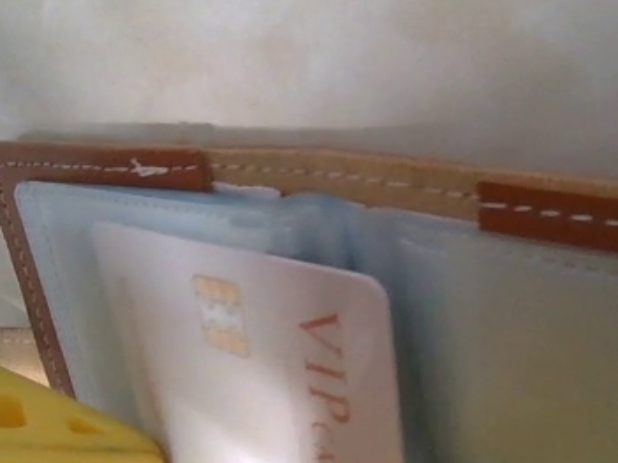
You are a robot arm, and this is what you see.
Question: From the camera, how far is the vip card @ x=282, y=347? Give it in inches.
Answer: Approx. 3.6 inches.

Question: Please report how much more distance separates the camera from the surface at x=32, y=94 than from the surface at x=277, y=266. Give it in inches.
Answer: Approx. 1.4 inches.

Question: Is the surface at x=291, y=224 less than 2 inches from the camera? (Y/N)
Answer: N.

Question: Report the point-to-point distance between the surface at x=458, y=81 and the vip card @ x=282, y=347. Give it in inches.
Answer: Approx. 1.6 inches.

Question: What's the distance between the surface at x=317, y=261 and the surface at x=291, y=224? Give it in inches.
Answer: Approx. 0.2 inches.

Question: Length of the straight line joining the surface at x=363, y=50 and the surface at x=277, y=266? Give it in inches.
Answer: Approx. 1.1 inches.

Question: Estimate the distance from the camera to the surface at x=437, y=194. Give it in inches.
Answer: Approx. 3.0 inches.

Question: please estimate depth for the surface at x=363, y=50
Give it in inches.
Answer: Approx. 3.2 inches.

